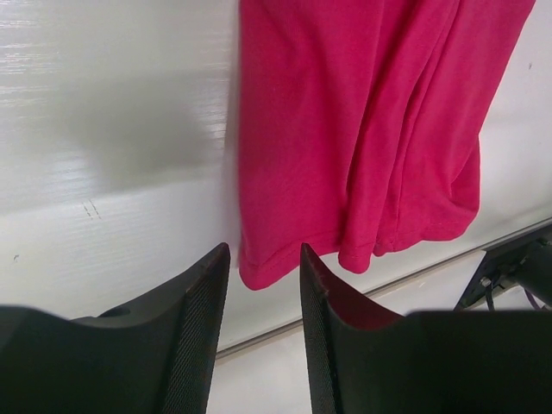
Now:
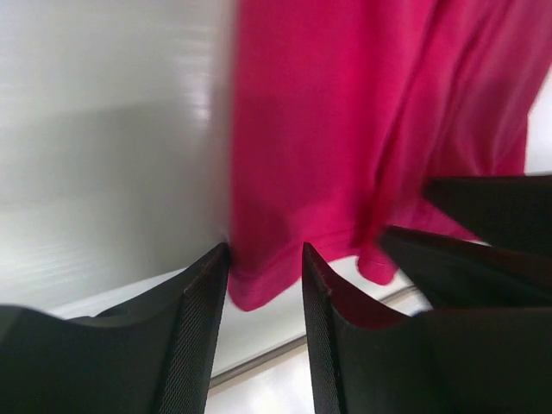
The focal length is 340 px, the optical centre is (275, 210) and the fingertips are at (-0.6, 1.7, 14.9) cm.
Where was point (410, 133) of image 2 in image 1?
[369, 160]
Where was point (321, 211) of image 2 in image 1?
[307, 216]
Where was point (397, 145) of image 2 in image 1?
[360, 169]
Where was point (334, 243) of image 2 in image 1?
[321, 241]
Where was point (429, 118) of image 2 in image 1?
[384, 151]
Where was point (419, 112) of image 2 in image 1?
[375, 146]
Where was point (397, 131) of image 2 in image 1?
[358, 158]
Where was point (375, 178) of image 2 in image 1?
[347, 192]
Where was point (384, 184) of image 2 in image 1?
[354, 196]
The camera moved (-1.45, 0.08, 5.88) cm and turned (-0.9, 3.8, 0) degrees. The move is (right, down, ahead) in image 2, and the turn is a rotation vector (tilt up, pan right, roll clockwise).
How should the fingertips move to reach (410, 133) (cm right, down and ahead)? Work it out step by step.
Same point in image 1: (369, 160)
Lens distortion: small
With the camera's turn undone = (369, 160) rotated by (0.9, -3.8, 0) degrees = (345, 155)
Shift in x = 345 - 410 = -65 px
Pixels from centre = 345 - 275 = 70 px
Depth = (focal length * move right - pixels from centre * move ahead) / shift = (340 * (-1.45) - 70 * 5.88) / (-65) = (-493 - 411.6) / (-65) = -904.6 / (-65) = 13.9 cm
Right of the camera = (x - centre x) * depth / focal length = (410 - 275) * 13.9 / 340 = 5.5 cm
Down from the camera = (y - centre y) * depth / focal length = (133 - 210) * 13.9 / 340 = -3.1 cm
Offset = (right, down, depth) - fingertips = (5.5, -3.1, 13.9) - (-0.6, 1.7, 14.9) = (6.1, -4.8, -1.0) cm
Between the fingers? no
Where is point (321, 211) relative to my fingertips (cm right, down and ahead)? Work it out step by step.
Same point in image 1: (307, 216)
Lens distortion: small
With the camera's turn undone = (307, 216) rotated by (0.9, -3.8, 0) degrees = (284, 211)
Shift in x = 284 - 321 = -37 px
Pixels from centre = 284 - 275 = 9 px
Depth = (focal length * move right - pixels from centre * move ahead) / shift = (340 * (-1.45) - 9 * 5.88) / (-37) = (-493 - 52.92) / (-37) = -545.92 / (-37) = 14.8 cm
Right of the camera = (x - centre x) * depth / focal length = (321 - 275) * 14.8 / 340 = 2.0 cm
Down from the camera = (y - centre y) * depth / focal length = (211 - 210) * 14.8 / 340 = 0.0 cm
Offset = (right, down, depth) - fingertips = (2.0, 0.0, 14.8) - (-0.6, 1.7, 14.9) = (2.6, -1.7, -0.1) cm
Between the fingers? maybe
